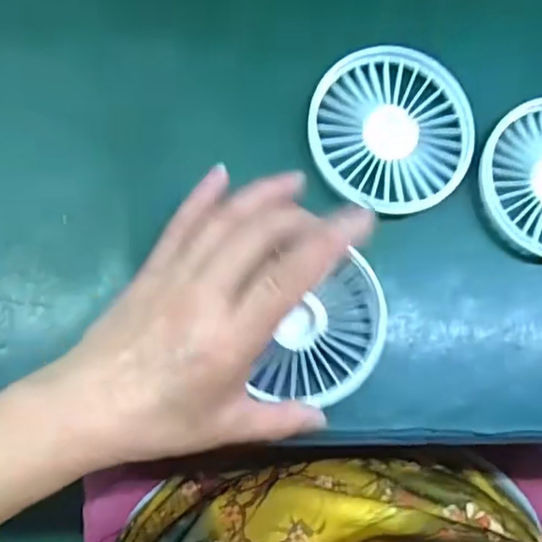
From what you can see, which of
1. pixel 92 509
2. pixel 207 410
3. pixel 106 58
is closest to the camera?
pixel 207 410

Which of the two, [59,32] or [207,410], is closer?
[207,410]

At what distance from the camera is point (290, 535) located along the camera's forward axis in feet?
1.029

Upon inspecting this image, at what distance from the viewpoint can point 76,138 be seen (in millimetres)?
333

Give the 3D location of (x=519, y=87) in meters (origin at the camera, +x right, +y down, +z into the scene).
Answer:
(0.139, -0.099, 0.351)

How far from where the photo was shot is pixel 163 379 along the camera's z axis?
0.250 meters

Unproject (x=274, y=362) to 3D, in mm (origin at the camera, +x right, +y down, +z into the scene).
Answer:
(2, 48, 310)

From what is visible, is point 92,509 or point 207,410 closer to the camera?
point 207,410

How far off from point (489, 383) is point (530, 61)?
0.183 meters

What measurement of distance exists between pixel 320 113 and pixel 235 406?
0.541 feet

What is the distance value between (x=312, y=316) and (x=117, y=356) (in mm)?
101

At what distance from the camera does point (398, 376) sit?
324 mm

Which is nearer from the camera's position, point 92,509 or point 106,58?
point 106,58

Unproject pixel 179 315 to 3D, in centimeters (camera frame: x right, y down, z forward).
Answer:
(-3.8, 2.0, 25.8)

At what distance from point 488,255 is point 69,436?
0.236 metres

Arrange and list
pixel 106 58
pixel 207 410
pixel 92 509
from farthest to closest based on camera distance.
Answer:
1. pixel 92 509
2. pixel 106 58
3. pixel 207 410

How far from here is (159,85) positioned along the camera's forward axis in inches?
13.46

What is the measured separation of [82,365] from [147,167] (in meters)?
0.116

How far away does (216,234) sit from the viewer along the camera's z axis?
0.273 m

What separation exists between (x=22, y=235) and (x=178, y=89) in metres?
0.111

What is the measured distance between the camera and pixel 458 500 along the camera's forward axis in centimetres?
33.7

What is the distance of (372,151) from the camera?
339mm

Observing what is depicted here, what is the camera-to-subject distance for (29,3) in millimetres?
348
